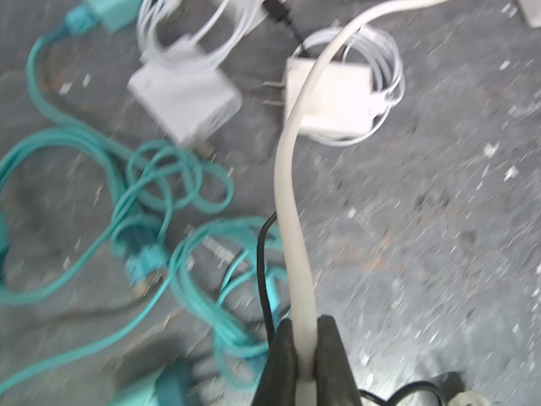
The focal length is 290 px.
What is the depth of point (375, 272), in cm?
21.5
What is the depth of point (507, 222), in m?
0.235
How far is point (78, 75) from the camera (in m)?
0.210
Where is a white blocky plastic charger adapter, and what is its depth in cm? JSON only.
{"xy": [190, 99], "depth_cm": 19.1}
